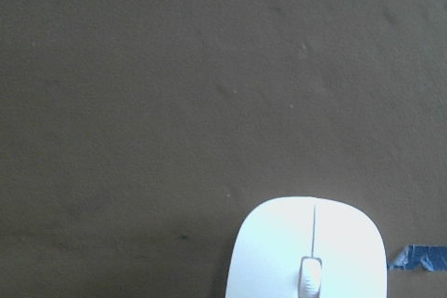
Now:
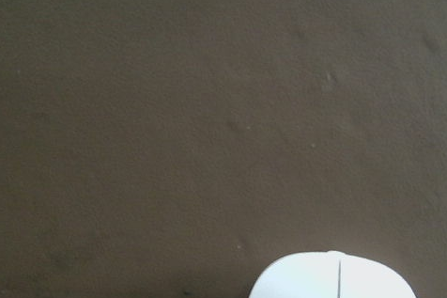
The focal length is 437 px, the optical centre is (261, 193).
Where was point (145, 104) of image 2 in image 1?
[145, 72]
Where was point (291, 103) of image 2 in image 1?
[272, 70]
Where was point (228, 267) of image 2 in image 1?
[220, 213]
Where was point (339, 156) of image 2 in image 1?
[314, 115]
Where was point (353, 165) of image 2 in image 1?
[326, 123]
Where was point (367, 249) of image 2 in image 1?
[339, 196]
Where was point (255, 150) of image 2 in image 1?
[241, 111]
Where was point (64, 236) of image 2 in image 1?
[76, 188]
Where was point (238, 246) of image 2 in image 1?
[228, 195]
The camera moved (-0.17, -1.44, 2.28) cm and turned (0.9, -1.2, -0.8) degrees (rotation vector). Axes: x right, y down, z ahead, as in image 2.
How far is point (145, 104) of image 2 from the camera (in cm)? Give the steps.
In image 1: (145, 72)
Lens distortion: small
Corrected for the turn = (145, 72) rotated by (-0.9, 1.2, 0.8) degrees = (157, 78)
Disparity in y = 78 - 104 = -26 px
Pixels from centre = 78 - 193 = -115 px
Depth = (focal length * move down - pixels from centre * move ahead) / disparity = (437 * (-1.44) - (-115) * 2.28) / (-26) = (-629.28 - (-262.2)) / (-26) = -367.08 / (-26) = 14.1 cm
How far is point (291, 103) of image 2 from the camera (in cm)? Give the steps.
In image 1: (272, 70)
Lens distortion: small
Corrected for the turn = (272, 70) rotated by (-0.9, 1.2, 0.8) degrees = (283, 78)
Disparity in y = 78 - 103 = -25 px
Pixels from centre = 78 - 193 = -115 px
Depth = (focal length * move down - pixels from centre * move ahead) / disparity = (437 * (-1.44) - (-115) * 2.28) / (-25) = (-629.28 - (-262.2)) / (-25) = -367.08 / (-25) = 14.7 cm
